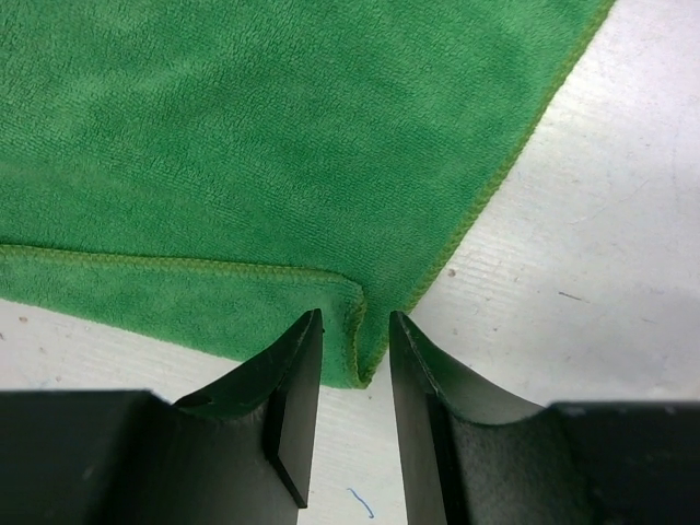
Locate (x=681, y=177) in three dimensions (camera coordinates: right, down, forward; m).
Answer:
(0.114, -0.032, 0.150)

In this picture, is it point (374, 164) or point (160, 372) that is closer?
point (374, 164)

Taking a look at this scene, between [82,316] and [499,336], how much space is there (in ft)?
0.576

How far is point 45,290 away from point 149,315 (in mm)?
43

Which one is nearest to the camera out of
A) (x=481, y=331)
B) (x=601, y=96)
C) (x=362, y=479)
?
(x=601, y=96)

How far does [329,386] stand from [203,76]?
0.130m

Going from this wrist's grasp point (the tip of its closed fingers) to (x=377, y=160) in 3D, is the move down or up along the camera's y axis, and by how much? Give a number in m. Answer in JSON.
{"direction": "up", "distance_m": 0.056}

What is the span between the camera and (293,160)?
153 millimetres

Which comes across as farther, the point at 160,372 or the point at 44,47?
the point at 160,372

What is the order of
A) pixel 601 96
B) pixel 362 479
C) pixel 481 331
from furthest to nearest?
pixel 362 479, pixel 481 331, pixel 601 96

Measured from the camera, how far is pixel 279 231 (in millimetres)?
164

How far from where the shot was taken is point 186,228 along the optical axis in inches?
6.55

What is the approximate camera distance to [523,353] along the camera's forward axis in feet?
0.591

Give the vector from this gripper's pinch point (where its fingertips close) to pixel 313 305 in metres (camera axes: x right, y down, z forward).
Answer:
(-0.017, -0.003, 0.023)

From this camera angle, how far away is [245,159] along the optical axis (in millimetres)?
153

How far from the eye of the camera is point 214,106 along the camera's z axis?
146 millimetres

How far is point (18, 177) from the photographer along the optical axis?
16.0 centimetres

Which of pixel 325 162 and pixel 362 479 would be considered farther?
pixel 362 479

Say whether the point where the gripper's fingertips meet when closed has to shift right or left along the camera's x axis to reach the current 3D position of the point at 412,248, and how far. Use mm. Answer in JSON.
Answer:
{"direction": "right", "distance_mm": 22}

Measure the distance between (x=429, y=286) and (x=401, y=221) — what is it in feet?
0.094

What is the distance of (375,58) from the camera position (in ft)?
0.449

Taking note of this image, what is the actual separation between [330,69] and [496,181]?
68mm

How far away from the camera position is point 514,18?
0.132 m

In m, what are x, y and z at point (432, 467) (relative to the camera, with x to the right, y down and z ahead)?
(0.011, 0.028, 0.061)

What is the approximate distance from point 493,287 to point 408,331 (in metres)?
0.064

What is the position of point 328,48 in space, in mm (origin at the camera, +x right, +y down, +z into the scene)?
(-10, -70, 136)

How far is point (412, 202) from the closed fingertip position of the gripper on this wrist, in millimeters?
48
